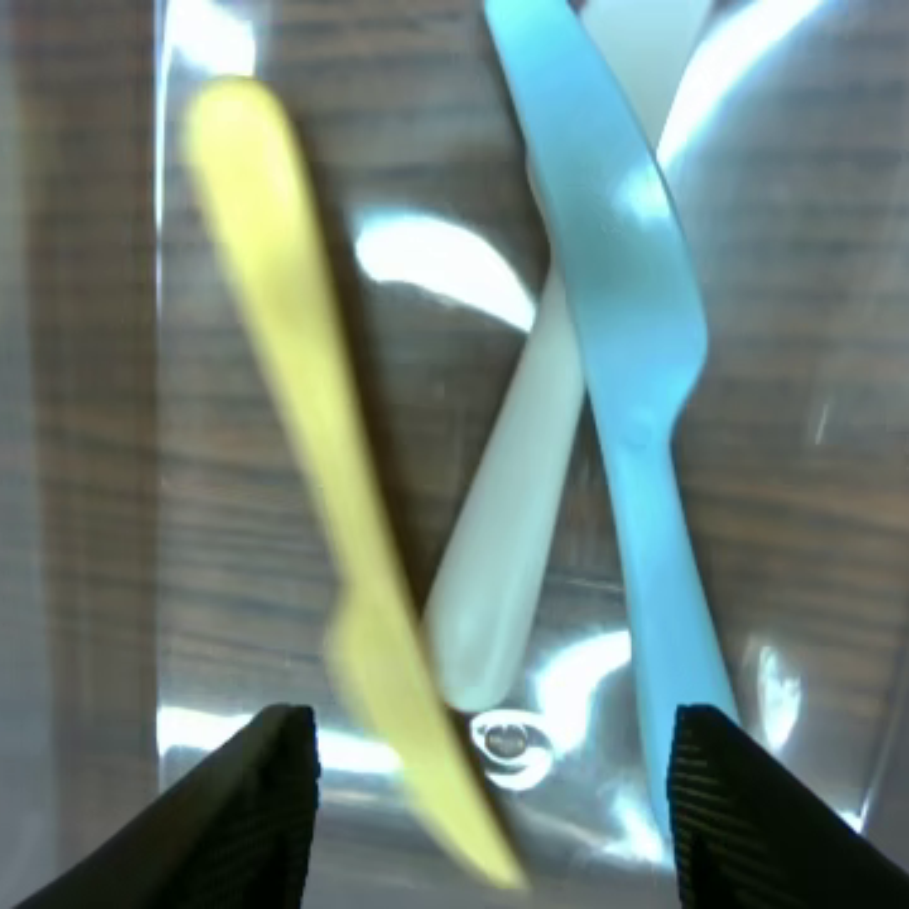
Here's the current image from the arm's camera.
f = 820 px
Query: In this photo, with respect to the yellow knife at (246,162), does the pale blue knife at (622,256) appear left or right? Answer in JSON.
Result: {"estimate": "right"}
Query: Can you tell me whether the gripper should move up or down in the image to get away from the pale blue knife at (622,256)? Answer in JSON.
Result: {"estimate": "down"}
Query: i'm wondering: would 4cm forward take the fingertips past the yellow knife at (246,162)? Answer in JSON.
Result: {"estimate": false}
